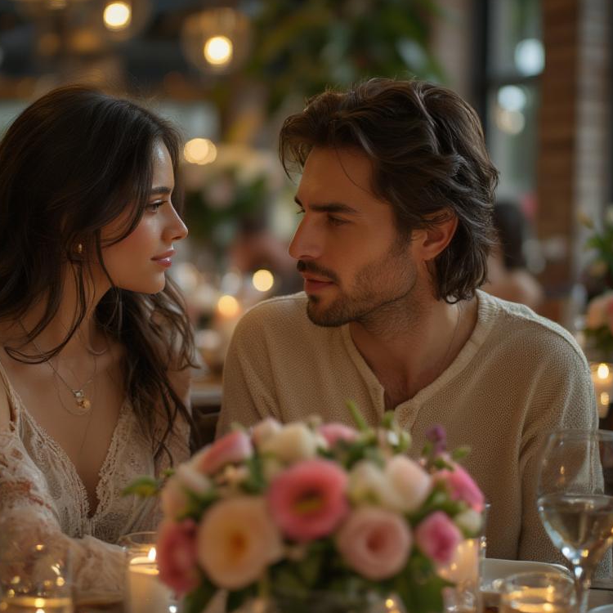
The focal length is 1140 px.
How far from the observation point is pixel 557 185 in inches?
251

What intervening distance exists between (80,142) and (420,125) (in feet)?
2.17

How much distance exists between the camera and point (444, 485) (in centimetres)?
116

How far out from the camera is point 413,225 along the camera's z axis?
2.29 meters

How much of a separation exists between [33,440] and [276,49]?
5.75 metres

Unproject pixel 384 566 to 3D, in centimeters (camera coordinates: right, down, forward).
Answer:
(7, 24, 106)

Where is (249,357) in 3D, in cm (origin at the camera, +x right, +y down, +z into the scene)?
(-12, 10, 233)

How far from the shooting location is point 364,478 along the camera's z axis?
3.56ft

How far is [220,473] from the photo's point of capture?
117 cm

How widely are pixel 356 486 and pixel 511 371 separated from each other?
1116mm

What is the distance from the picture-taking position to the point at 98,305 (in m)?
2.42

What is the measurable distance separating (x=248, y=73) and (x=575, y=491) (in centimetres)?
656

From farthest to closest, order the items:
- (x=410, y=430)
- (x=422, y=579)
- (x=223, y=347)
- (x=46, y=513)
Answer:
1. (x=223, y=347)
2. (x=410, y=430)
3. (x=46, y=513)
4. (x=422, y=579)

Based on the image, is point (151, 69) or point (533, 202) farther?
point (151, 69)

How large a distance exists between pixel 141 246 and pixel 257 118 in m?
8.90

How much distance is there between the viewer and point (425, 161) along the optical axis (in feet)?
7.39

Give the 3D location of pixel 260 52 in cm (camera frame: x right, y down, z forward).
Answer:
(-31, -167, 757)

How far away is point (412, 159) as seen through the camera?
2.24 metres

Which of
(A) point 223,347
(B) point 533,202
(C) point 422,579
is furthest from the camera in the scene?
(B) point 533,202

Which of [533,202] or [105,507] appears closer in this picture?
[105,507]

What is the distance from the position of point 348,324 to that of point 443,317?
0.19 meters

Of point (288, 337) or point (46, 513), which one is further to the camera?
point (288, 337)

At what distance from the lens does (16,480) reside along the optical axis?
1.82 meters
